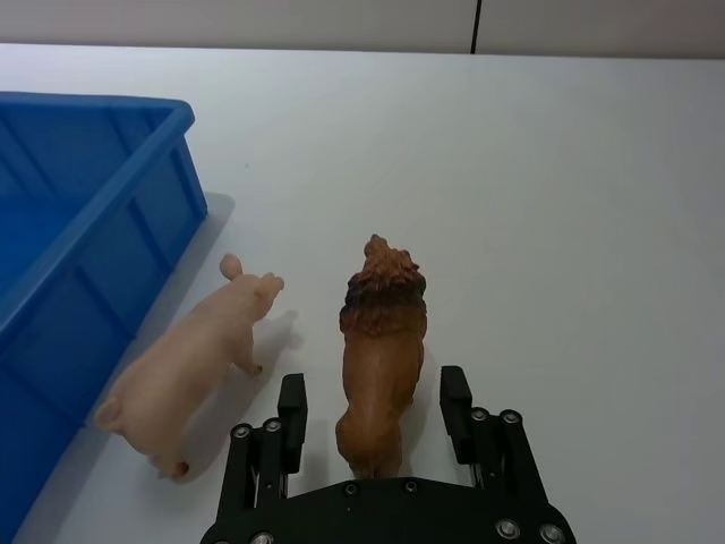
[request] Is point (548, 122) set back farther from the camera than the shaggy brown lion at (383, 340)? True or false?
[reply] True.
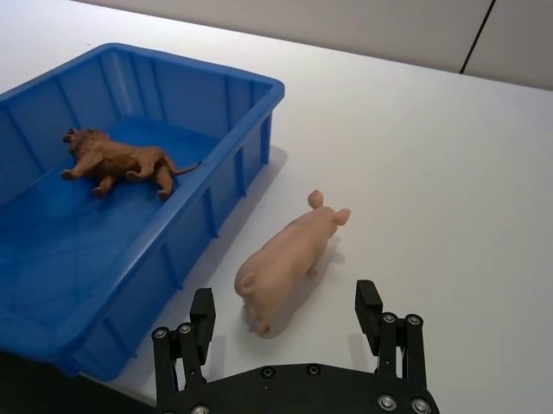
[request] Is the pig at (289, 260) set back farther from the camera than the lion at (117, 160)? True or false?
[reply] False.
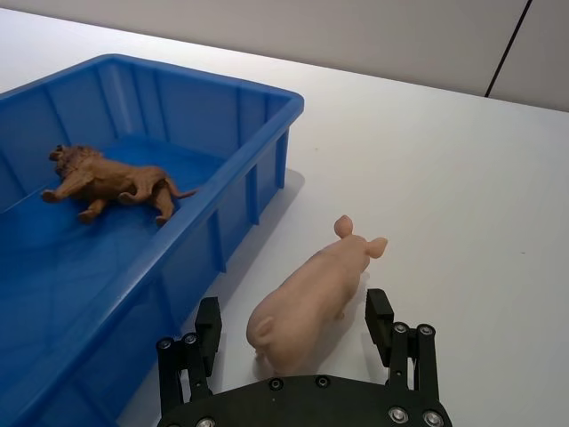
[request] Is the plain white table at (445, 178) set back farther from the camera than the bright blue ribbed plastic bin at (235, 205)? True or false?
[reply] True.
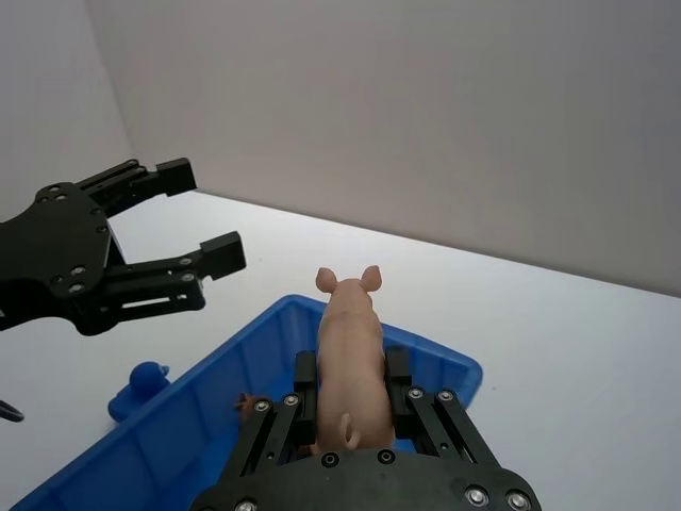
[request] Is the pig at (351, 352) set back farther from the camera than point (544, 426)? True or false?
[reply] False.
